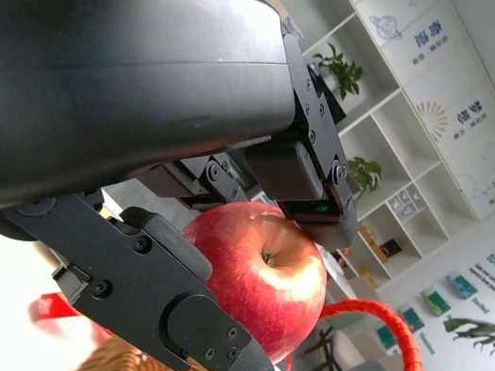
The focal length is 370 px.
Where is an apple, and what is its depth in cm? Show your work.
Location: (266, 281)
Edge pixels: (208, 210), (313, 324)
Size in pixels = √((313 - 208)² + (324 - 210)²) = 155 px
Physical size ≈ 6.3 cm
Distance from the camera = focal length × physical size / size in pixels = 370 × 6.3 / 155 = 15.0 cm
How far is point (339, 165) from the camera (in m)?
0.143
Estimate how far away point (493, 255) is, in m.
3.378
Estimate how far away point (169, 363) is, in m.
0.098
